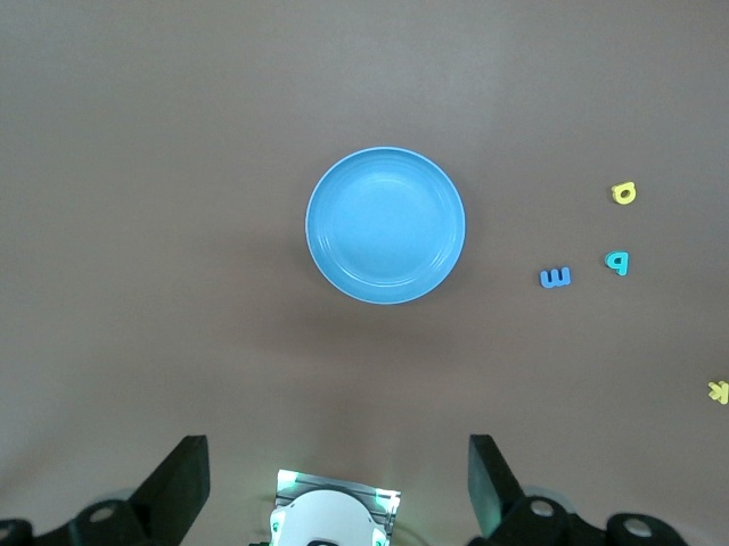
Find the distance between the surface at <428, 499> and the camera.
27 inches.
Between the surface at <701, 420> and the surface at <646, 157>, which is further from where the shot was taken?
The surface at <701, 420>.
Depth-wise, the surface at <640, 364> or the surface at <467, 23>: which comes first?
The surface at <467, 23>.
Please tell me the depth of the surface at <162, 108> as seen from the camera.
22 inches.
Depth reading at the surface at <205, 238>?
23 inches.
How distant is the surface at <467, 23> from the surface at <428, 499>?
26 inches.
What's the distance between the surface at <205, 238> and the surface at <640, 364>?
24 inches.
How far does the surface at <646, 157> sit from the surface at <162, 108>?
24 inches.
